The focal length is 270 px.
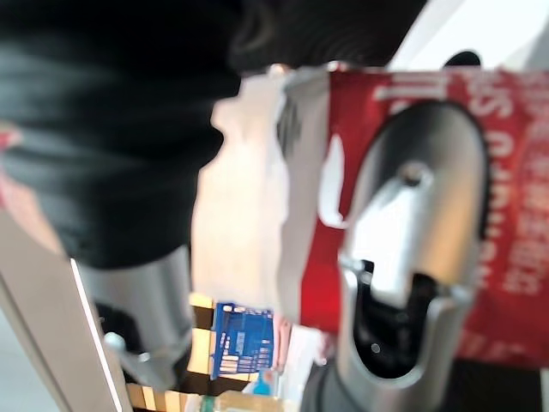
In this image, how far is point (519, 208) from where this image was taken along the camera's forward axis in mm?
64

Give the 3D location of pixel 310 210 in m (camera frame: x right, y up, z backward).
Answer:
(0.013, 0.002, -0.073)

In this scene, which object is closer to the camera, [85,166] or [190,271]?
[85,166]

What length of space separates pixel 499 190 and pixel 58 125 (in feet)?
0.307

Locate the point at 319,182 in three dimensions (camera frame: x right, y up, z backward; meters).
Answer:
(0.015, 0.010, -0.071)

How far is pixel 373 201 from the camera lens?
0.065m

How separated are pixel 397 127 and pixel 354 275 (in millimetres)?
37

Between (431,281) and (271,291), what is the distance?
0.042 m

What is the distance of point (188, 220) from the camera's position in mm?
67

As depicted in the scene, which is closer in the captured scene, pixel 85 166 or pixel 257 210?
pixel 85 166

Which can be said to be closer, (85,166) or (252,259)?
(85,166)

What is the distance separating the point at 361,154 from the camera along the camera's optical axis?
6.7 centimetres

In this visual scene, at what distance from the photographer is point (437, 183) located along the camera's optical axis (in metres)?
0.061

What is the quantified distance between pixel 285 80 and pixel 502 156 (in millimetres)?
56

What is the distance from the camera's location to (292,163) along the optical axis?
0.236 ft

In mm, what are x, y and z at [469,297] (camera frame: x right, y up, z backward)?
(49, -18, -63)

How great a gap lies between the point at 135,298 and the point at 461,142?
8.6cm

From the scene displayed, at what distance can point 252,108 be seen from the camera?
0.073m

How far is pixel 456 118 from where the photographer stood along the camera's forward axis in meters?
0.061

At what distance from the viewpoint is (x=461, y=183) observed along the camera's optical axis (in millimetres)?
60

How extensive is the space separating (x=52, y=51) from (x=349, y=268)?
0.237ft
